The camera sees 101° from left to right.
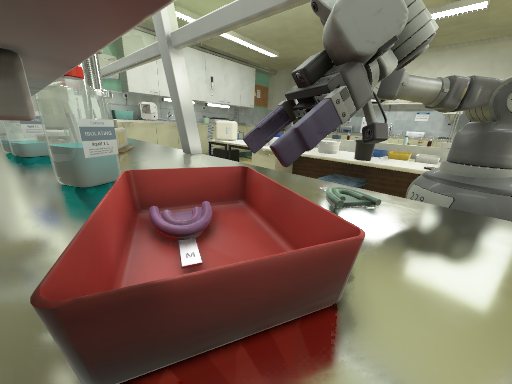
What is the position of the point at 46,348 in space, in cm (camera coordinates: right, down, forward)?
(-11.6, 8.7, 11.7)

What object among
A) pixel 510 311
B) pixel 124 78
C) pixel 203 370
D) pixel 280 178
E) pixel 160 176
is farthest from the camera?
pixel 124 78

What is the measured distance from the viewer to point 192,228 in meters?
0.217

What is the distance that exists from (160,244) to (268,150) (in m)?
2.304

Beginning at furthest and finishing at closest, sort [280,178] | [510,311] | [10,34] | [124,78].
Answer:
[124,78] → [280,178] → [510,311] → [10,34]

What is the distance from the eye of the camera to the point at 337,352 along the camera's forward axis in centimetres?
12.2

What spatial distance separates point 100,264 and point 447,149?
8.643ft

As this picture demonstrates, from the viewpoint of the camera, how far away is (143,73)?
11.979 ft

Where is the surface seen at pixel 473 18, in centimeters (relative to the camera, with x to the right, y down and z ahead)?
(299.1, -238.6, 289.4)

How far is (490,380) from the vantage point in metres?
0.112

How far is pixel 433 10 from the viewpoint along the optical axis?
2.676 metres

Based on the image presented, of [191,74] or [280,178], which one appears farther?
[191,74]

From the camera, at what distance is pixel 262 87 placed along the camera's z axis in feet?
20.617

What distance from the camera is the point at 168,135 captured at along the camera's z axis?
12.965ft

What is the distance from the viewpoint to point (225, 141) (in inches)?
120.13

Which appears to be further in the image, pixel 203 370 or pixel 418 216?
pixel 418 216

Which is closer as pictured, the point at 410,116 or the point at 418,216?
the point at 418,216

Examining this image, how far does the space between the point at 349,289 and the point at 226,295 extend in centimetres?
11.5

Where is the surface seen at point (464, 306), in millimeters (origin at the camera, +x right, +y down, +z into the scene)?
(158, 87, 159)

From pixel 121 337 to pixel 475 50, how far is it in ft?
18.775

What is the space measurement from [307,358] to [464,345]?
100mm

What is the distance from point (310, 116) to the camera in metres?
0.205

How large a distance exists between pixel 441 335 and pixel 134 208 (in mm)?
321
